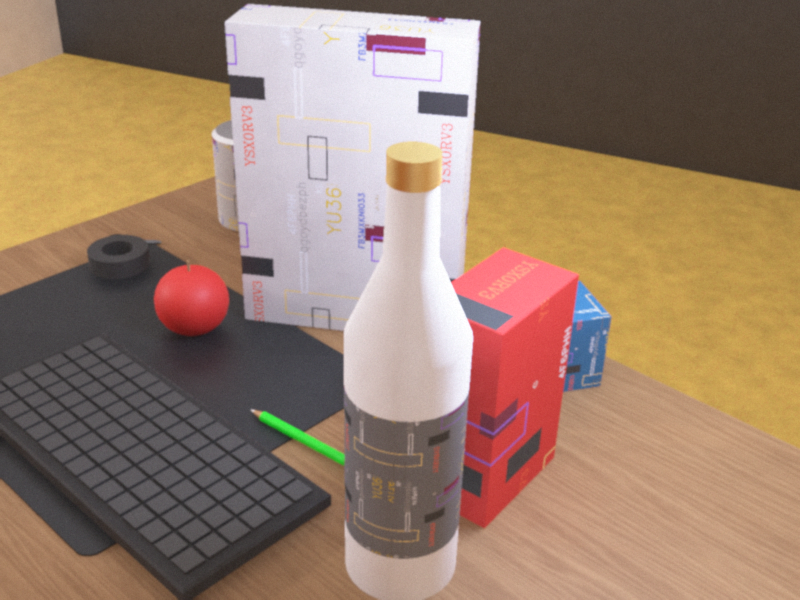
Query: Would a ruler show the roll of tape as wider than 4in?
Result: no
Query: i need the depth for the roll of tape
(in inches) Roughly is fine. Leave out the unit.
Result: 39
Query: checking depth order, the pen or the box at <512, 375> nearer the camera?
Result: box
